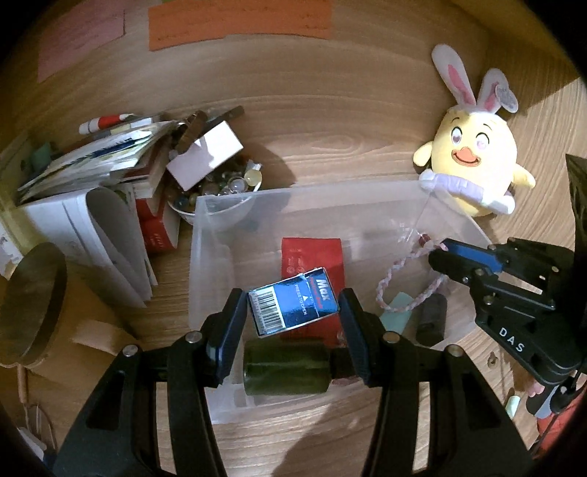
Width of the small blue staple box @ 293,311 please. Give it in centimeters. about 2.8 cm
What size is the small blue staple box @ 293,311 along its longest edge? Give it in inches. about 1.8 in
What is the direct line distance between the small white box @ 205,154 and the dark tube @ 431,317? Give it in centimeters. about 24.8 cm
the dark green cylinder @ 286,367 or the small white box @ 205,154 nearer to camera the dark green cylinder
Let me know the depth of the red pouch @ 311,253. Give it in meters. about 0.198 m
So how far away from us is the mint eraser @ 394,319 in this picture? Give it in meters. about 0.170 m
